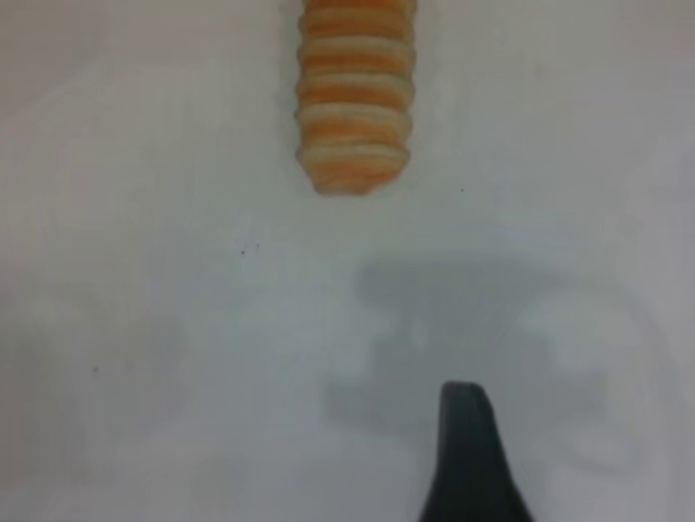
The surface at [169, 266] is how far from the camera?
[A] 654mm
[B] 121mm
[C] 213mm
[D] 373mm
[D] 373mm
Work out how far the bread at [357, 91] is from the camera's viewpoint.
[A] 78mm
[B] 339mm
[C] 163mm
[D] 706mm
[B] 339mm
Where along the depth axis is the surface at [43, 347], counting from the camera?
[A] 785mm
[B] 3547mm
[C] 369mm
[D] 1669mm
[C] 369mm
How far does the surface at [683, 283] lie from the point of view of this shot?
[A] 561mm
[B] 255mm
[C] 379mm
[D] 172mm
[C] 379mm
How far off is the surface at [188, 188] from whoever took this picture?
[A] 376mm
[B] 1693mm
[C] 798mm
[D] 3594mm
[A] 376mm
